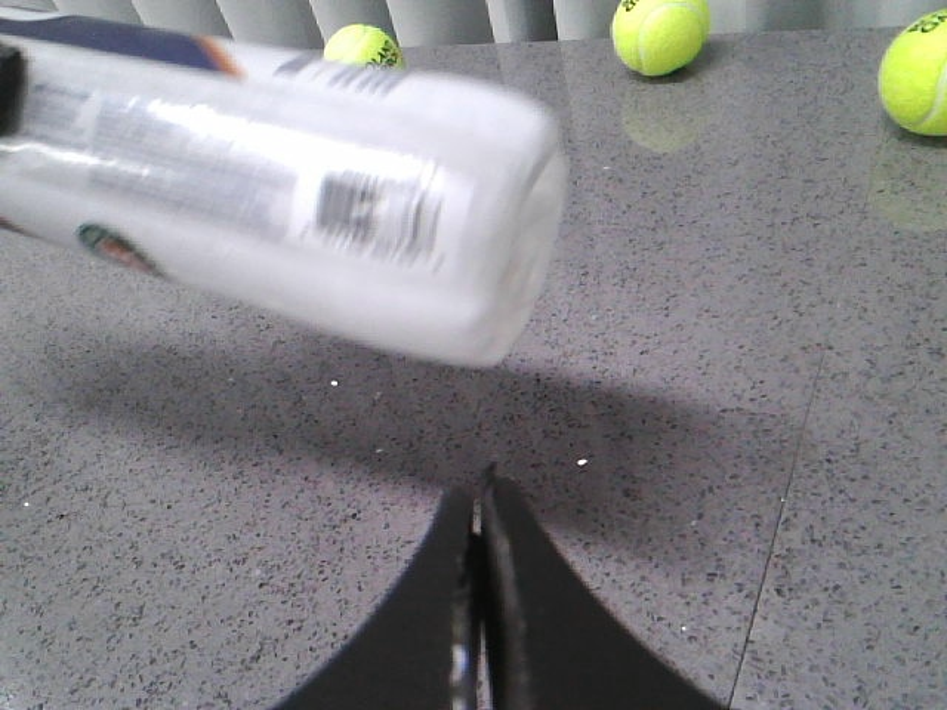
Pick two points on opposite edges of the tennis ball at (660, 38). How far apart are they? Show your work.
Physical size ≈ 6.2 cm
Opposite edges: (613, 38), (705, 38)
Apparent size = 705 − 613 = 92 px
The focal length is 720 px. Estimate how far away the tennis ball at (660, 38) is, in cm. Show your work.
Depth = focal length × physical size / apparent size = 720 × 6.2 / 92 = 48.5 cm
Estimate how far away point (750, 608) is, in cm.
23.7
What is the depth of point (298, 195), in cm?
17.8
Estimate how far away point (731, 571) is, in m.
0.248
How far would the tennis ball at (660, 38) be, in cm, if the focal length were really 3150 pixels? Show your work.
Depth = focal length × physical size / apparent size = 3150 × 6.2 / 92 = 212.3 cm
